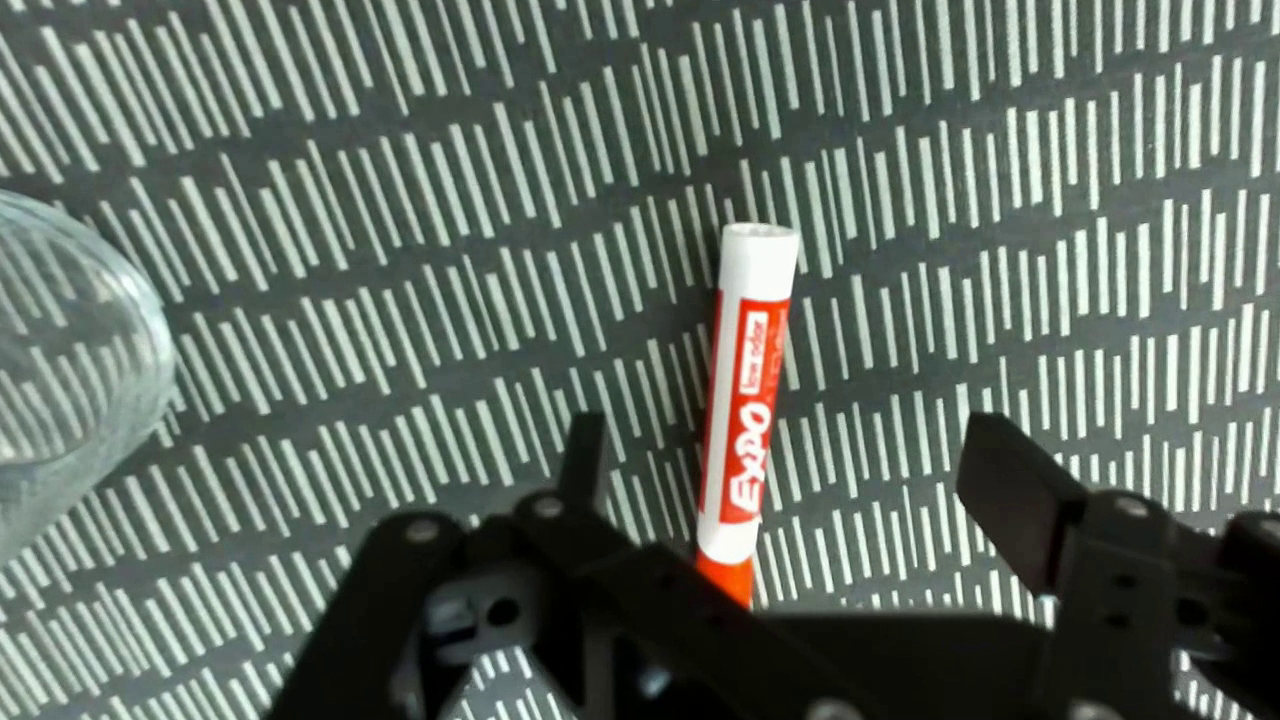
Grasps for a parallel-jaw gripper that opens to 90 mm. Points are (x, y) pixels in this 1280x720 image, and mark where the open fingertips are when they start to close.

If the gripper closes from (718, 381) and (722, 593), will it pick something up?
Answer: No

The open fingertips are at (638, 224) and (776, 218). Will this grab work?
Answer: No

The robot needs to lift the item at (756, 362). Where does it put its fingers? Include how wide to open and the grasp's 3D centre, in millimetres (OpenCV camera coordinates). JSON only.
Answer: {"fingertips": [[661, 404], [799, 409]], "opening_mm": 38, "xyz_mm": [23, 12, 199]}

